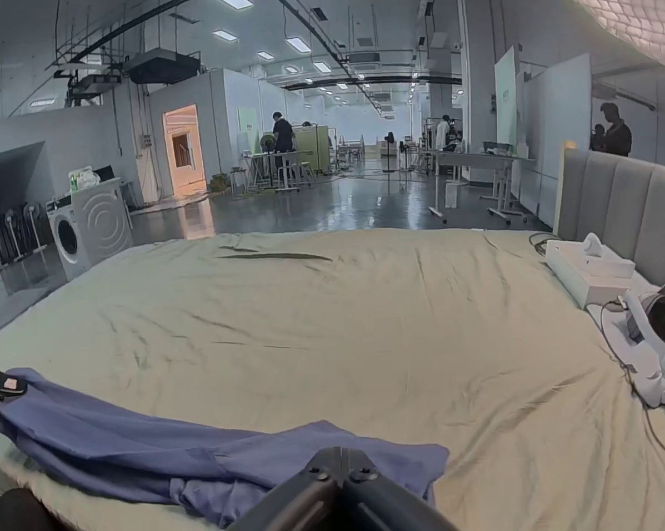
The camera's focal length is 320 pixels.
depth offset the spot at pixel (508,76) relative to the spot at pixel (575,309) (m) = 2.65
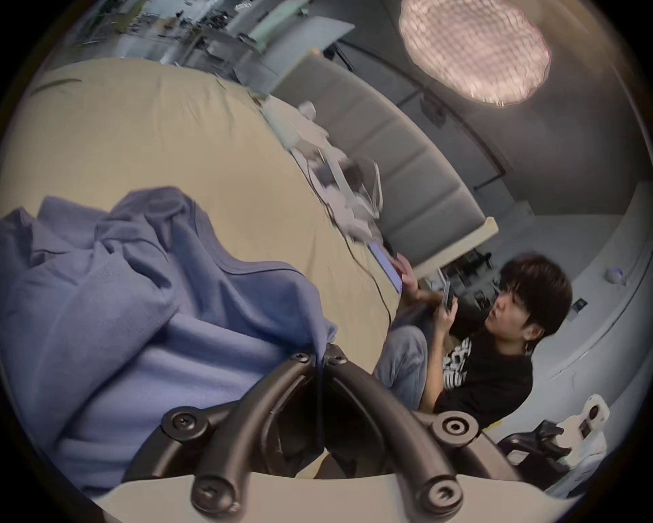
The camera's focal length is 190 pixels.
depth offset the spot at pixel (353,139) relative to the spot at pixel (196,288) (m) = 0.47
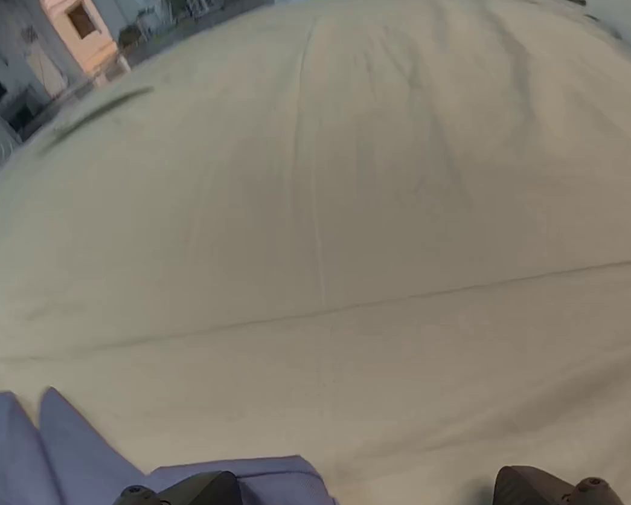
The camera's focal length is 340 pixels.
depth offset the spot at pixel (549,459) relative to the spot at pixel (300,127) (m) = -0.17
